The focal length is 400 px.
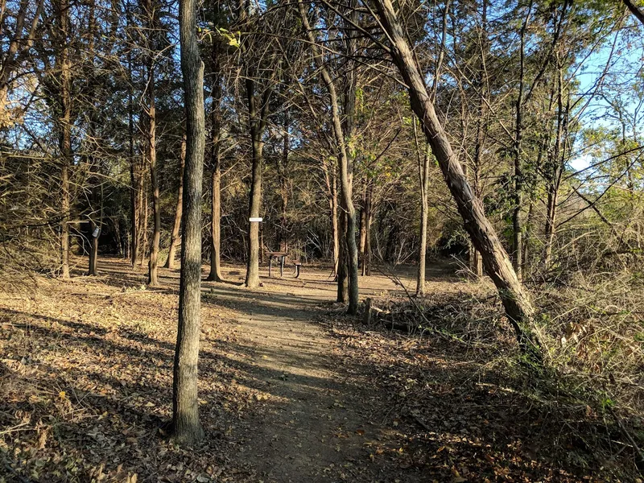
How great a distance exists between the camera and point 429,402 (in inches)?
214

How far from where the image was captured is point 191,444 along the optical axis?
165 inches

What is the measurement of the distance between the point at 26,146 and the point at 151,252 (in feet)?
22.0

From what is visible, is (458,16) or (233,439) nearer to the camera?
(233,439)

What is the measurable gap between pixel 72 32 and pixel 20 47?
199cm

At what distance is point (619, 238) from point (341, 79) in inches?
353

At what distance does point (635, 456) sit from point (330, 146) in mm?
9663

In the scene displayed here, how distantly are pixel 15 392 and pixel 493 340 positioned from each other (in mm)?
5573

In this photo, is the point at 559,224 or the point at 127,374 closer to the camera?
the point at 127,374

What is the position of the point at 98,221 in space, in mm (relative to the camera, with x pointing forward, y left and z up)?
(6449, 3569, 315)

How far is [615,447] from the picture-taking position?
329 cm

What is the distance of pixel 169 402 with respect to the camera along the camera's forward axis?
16.1 ft

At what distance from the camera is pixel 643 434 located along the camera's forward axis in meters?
3.02

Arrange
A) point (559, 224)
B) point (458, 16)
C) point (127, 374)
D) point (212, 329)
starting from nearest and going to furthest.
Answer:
point (127, 374) → point (559, 224) → point (212, 329) → point (458, 16)

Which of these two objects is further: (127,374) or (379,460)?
(127,374)

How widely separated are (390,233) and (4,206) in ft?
77.9

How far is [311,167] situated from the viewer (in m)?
20.8

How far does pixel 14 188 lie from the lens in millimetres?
5777

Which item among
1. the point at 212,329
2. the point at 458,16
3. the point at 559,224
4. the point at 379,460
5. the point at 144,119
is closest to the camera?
the point at 379,460

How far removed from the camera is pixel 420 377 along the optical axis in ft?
20.6

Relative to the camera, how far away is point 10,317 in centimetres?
708

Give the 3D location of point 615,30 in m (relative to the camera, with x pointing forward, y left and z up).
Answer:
(6.73, -4.90, 3.51)

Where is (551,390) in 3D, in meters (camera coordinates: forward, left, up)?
(3.69, -2.10, -1.36)
